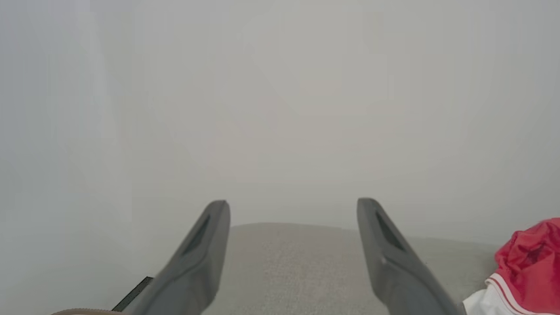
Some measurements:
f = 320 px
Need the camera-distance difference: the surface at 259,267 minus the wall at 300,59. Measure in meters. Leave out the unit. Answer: -0.152
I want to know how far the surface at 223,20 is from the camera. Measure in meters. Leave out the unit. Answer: 0.587
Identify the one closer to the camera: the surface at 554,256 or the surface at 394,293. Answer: surface at 394,293
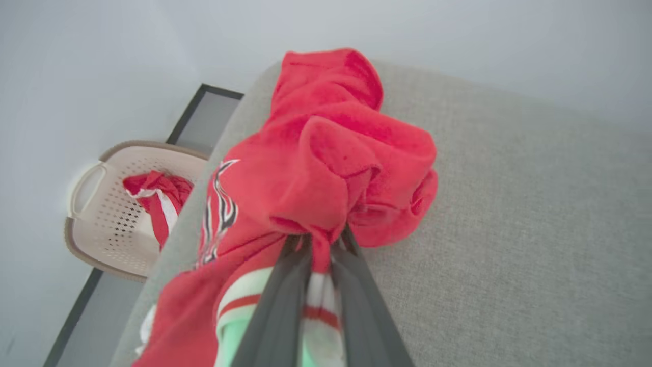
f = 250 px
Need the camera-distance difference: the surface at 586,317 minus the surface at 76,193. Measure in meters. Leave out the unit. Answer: -0.266
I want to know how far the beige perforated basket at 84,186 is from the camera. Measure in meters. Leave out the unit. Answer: 0.447
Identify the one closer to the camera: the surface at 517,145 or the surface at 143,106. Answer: surface at 517,145
